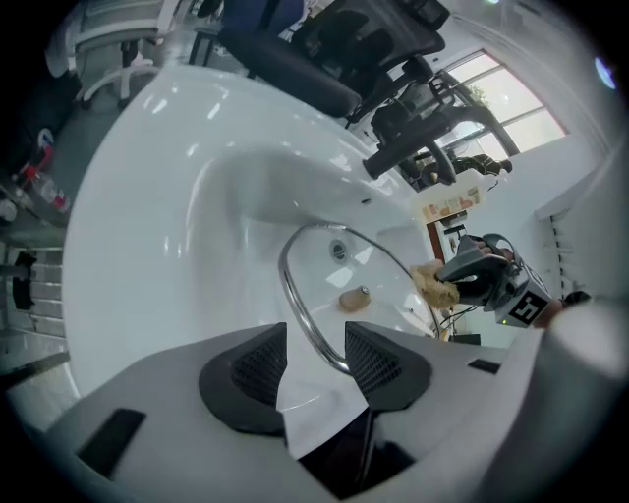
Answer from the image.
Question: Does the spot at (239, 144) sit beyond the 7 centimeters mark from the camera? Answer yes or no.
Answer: yes

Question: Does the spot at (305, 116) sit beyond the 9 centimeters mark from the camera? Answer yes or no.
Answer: yes

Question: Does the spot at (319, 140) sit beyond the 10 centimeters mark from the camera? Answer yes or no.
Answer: yes

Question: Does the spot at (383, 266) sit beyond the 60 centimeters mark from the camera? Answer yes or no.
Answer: no

